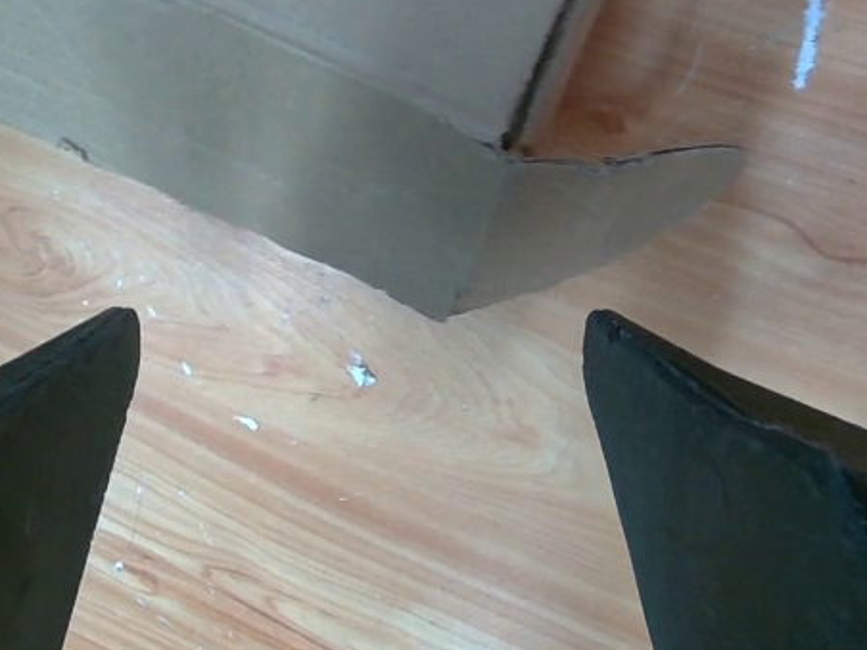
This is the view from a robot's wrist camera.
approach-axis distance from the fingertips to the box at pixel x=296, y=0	1.3 inches.
